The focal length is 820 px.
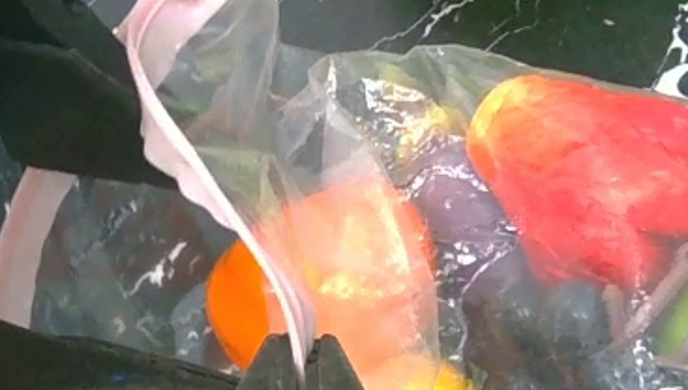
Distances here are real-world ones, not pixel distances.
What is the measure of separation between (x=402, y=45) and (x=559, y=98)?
12.4 cm

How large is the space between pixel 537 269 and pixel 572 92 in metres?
0.052

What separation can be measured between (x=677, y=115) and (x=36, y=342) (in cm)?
16.6

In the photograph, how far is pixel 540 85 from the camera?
9.31 inches

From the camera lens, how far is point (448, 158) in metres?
0.238

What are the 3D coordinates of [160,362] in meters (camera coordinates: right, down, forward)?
(-0.044, 0.040, 0.190)

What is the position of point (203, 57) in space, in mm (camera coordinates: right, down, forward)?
(-34, -33, 199)

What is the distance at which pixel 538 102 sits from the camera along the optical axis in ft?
0.753

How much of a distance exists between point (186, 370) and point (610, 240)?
10.9 cm

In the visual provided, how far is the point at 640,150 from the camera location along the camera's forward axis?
0.675ft

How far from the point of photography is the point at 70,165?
23.7cm

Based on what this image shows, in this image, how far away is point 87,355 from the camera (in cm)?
17.4

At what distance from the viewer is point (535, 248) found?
21.3 cm

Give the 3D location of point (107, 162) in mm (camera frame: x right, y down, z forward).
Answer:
(-69, -9, 234)

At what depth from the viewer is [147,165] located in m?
0.234

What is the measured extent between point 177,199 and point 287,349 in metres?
0.263

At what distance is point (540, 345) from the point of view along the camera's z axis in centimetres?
20.4

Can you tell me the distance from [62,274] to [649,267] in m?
0.470
